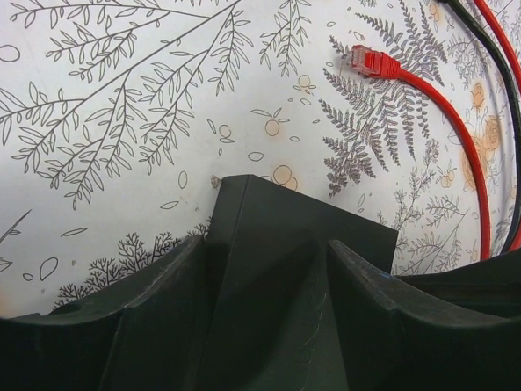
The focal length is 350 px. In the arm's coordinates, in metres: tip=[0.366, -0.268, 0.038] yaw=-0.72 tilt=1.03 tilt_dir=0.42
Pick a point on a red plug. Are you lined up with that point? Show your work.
Red plug: pixel (372, 63)
Going straight down, the gripper lands at: (265, 246)
Offset right in the picture ~ 0.081 m
Offset up in the picture ~ 0.103 m
Picture right, in the arm's axes = (cos(yaw), sin(yaw)) = (cos(-0.72), sin(-0.72)) = (0.752, -0.659)
Picture up, in the arm's axes = (-sin(yaw), cos(yaw)) = (0.659, 0.752)
Move = offset right * picture right + offset up * picture up = 0.081 * (0.752, -0.659) + 0.103 * (0.659, 0.752) = (0.129, 0.024) m
New position = tip + move = (0.366, -0.268) + (0.129, 0.024) = (0.495, -0.244) m
Distance to move = sqrt(0.129**2 + 0.024**2) = 0.131 m
Lined up (within 0.02 m)? 0.131 >= 0.02, so no
